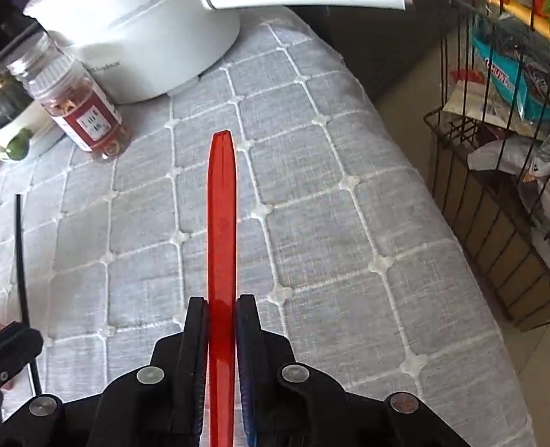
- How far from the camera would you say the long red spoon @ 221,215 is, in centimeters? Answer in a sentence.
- The camera is separated from the long red spoon @ 221,215 by 12.2 centimeters.
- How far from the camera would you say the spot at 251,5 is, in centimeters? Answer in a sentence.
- The camera is separated from the spot at 251,5 by 30.2 centimeters.
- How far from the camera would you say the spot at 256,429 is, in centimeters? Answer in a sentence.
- The camera is separated from the spot at 256,429 by 6.7 centimeters.
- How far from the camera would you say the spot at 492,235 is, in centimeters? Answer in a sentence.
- The camera is separated from the spot at 492,235 by 37.4 centimeters.
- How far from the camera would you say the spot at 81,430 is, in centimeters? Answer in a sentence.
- The camera is separated from the spot at 81,430 by 6.0 centimeters.
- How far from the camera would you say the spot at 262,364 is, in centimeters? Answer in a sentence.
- The camera is separated from the spot at 262,364 by 8.3 centimeters.
